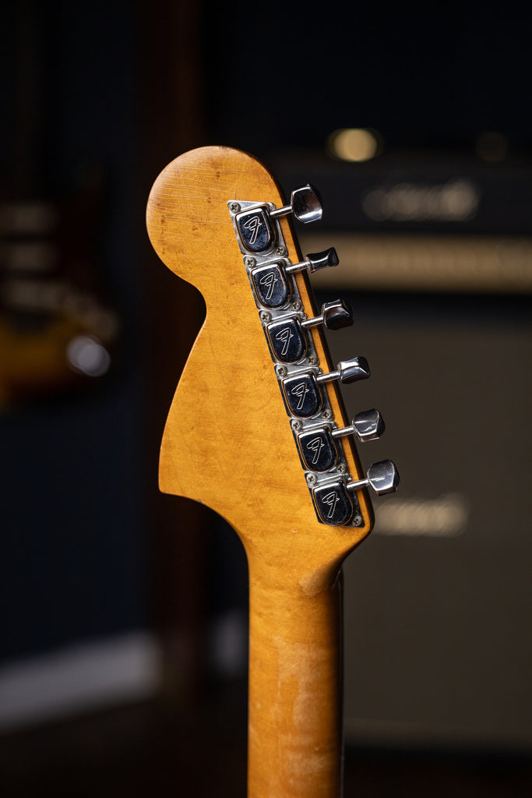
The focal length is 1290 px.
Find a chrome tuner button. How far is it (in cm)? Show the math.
Pixel: (378, 478)
Endpoints: (347, 488), (398, 472)
Span in the image = sqrt((398 - 347)^2 + (488 - 472)^2) = 53 px
Physical span: about 2.4 cm
Distance from the camera = focal length * physical span / span in the image = 1290 * 2.4 / 53 = 58.4 cm
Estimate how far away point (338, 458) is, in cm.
58.3
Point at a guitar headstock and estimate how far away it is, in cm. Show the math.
Pixel: (259, 367)
Endpoints: (208, 146), (307, 571)
Span in the image = sqrt((307 - 208)^2 + (571 - 146)^2) = 436 px
Physical span: about 19.6 cm
Distance from the camera = focal length * physical span / span in the image = 1290 * 19.6 / 436 = 58.0 cm
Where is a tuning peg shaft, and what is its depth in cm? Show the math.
Pixel: (315, 262)
Endpoints: (285, 270), (337, 255)
Span in the image = sqrt((337 - 285)^2 + (270 - 255)^2) = 54 px
Physical span: about 2.3 cm
Distance from the camera = focal length * physical span / span in the image = 1290 * 2.3 / 54 = 54.9 cm
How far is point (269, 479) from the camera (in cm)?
59.9
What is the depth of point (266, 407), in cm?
58.9
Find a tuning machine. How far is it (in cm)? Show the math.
Pixel: (278, 276)
Endpoints: (255, 292), (336, 252)
Span in the image = sqrt((336 - 255)^2 + (292 - 252)^2) = 90 px
Physical span: about 3.9 cm
Distance from the camera = focal length * physical span / span in the image = 1290 * 3.9 / 90 = 55.9 cm
